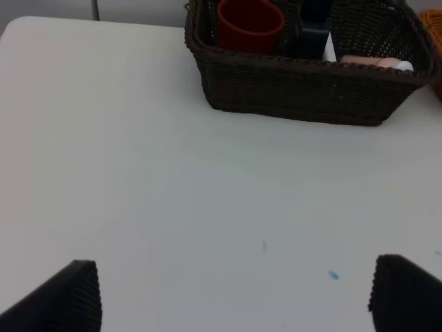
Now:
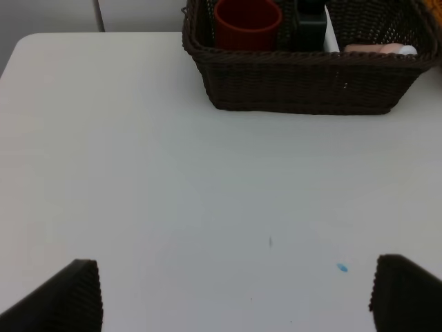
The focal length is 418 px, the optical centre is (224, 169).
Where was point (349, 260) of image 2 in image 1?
[338, 267]
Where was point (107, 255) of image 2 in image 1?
[97, 250]
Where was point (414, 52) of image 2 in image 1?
[411, 68]
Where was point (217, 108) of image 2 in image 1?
[213, 108]
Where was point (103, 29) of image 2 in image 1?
[98, 17]
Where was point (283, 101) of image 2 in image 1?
[280, 106]
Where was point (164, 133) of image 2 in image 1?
[159, 129]
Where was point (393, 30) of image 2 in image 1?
[388, 45]
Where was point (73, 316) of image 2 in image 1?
on the gripper
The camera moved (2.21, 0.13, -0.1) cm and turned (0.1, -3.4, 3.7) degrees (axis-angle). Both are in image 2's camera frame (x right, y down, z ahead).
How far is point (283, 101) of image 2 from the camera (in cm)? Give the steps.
Match in image 1: (280, 106)
Lens distortion: small
Without the rotation = (280, 106) rotated by (-0.1, 3.4, -3.7) degrees = (301, 102)
Disparity in x = 301 - 283 = 18 px
Pixels from centre = 301 - 224 = 77 px
Depth = (focal length * move right - pixels from centre * move ahead) / disparity = (418 * 2.21 - 77 * (-0.1)) / 18 = (923.78 - (-7.7)) / 18 = 931.48 / 18 = 51.7 cm
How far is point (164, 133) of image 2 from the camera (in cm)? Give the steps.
Match in image 1: (159, 129)
Lens distortion: small
Without the rotation = (159, 129) rotated by (-0.1, 3.4, -3.7) degrees = (182, 133)
Disparity in x = 182 - 164 = 18 px
Pixels from centre = 182 - 224 = -42 px
Depth = (focal length * move right - pixels from centre * move ahead) / disparity = (418 * 2.21 - (-42) * (-0.1)) / 18 = (923.78 - 4.2) / 18 = 919.58 / 18 = 51.1 cm
